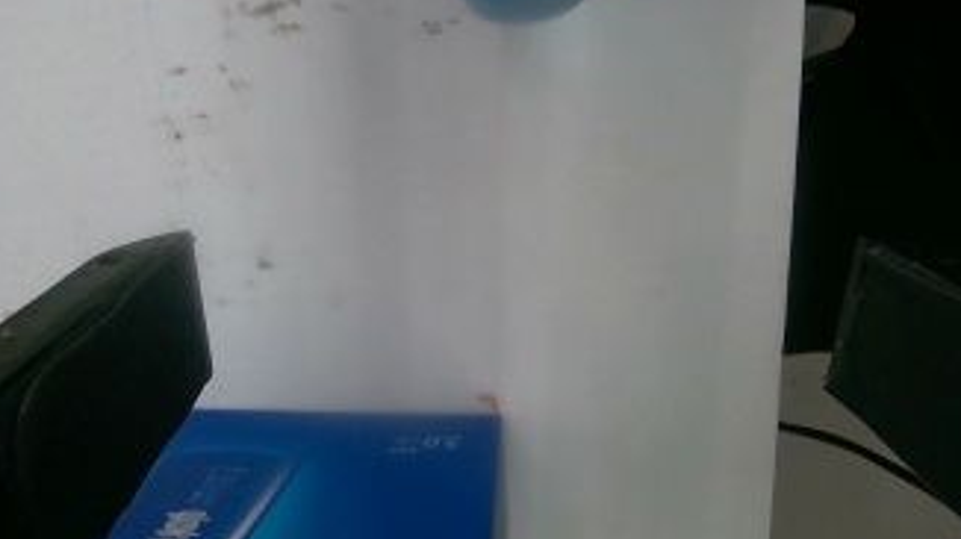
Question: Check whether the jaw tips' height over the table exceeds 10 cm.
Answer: yes

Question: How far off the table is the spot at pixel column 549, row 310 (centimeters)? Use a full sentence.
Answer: Measured up from the table, the spot at pixel column 549, row 310 is at 0.0 cm.

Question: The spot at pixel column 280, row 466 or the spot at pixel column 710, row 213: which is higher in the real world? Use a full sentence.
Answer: The one that's higher is the spot at pixel column 280, row 466.

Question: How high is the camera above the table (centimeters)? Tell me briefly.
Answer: The camera is 30.0 cm above the table.

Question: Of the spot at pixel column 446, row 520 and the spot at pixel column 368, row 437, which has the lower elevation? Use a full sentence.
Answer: The one that's lower is the spot at pixel column 368, row 437.

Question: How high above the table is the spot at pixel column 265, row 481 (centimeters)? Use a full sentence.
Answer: Relative to the table, the height of the spot at pixel column 265, row 481 is 6.4 cm.

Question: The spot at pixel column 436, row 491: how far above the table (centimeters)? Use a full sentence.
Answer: Measured up from the table, the spot at pixel column 436, row 491 is at 6.5 cm.

